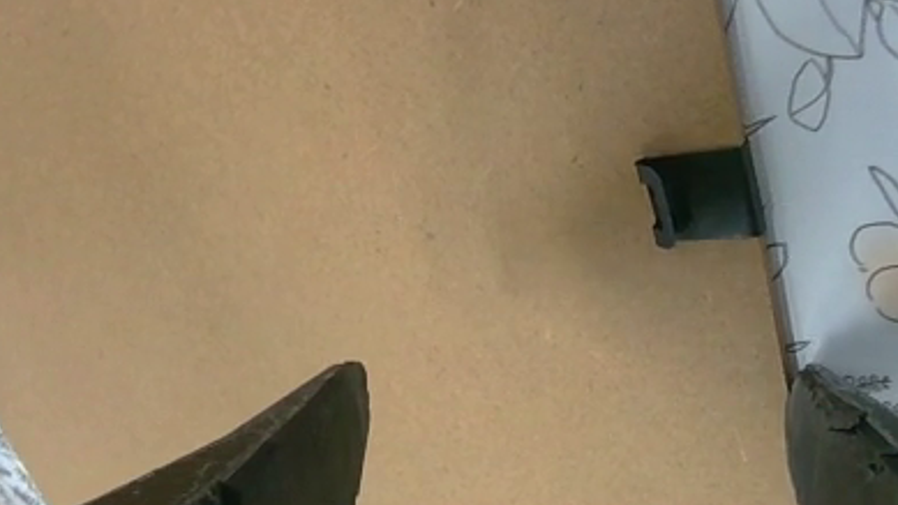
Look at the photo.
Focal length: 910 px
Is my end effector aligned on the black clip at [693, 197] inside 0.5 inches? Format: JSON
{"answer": false}
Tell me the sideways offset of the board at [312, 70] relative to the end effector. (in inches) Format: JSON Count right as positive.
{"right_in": -1.9}
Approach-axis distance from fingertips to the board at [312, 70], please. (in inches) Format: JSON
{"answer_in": 2.3}
